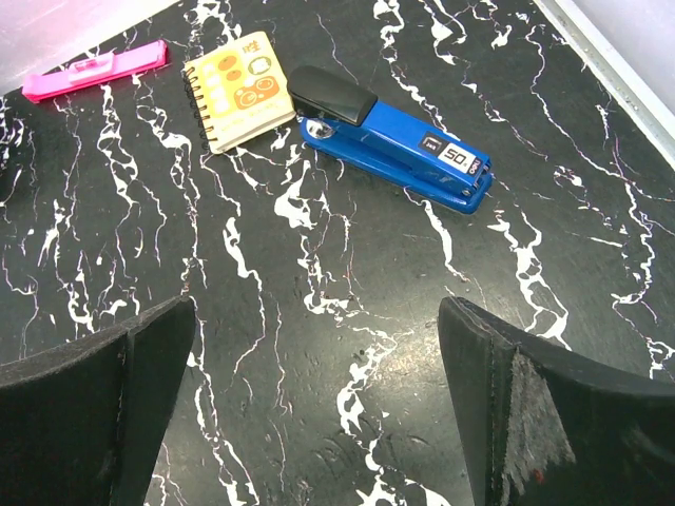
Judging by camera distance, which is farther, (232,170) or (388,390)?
(232,170)

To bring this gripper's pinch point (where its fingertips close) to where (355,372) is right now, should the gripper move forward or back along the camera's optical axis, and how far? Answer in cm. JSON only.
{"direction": "forward", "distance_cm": 11.5}

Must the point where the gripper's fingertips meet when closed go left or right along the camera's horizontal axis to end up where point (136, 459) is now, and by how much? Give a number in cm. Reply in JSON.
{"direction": "left", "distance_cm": 4.3}

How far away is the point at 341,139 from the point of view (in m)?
0.313

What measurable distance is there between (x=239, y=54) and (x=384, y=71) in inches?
5.22

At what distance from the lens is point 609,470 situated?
0.063m

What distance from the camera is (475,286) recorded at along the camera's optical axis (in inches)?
10.35

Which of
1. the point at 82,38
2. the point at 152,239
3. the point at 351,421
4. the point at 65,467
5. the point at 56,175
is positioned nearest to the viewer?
the point at 65,467

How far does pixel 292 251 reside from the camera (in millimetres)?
303

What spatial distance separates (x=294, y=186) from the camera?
0.321 meters

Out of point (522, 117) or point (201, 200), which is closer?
point (522, 117)

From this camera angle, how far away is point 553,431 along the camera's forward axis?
0.074m

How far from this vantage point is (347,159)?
310 millimetres

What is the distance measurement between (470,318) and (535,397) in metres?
0.038

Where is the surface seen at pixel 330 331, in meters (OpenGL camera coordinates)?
(-0.005, -0.050, -0.277)

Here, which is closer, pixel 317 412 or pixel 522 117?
pixel 317 412

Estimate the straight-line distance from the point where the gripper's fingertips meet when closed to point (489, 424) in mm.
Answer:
70

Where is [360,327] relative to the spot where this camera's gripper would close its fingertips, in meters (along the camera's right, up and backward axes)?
(0.022, -0.029, -0.124)

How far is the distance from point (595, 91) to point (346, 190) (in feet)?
0.611

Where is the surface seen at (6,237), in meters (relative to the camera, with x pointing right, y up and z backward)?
(-0.307, 0.018, -0.380)

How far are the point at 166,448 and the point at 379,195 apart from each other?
0.228m

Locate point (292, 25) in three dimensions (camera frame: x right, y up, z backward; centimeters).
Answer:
(-4.2, 21.2, -37.7)

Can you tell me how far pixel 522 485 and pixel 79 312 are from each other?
34.9 cm

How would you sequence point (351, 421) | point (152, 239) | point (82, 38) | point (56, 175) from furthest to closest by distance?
point (82, 38) → point (56, 175) → point (152, 239) → point (351, 421)

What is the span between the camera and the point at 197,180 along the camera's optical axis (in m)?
0.346

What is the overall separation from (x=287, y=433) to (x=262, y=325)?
0.073m

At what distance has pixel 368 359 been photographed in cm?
26.5
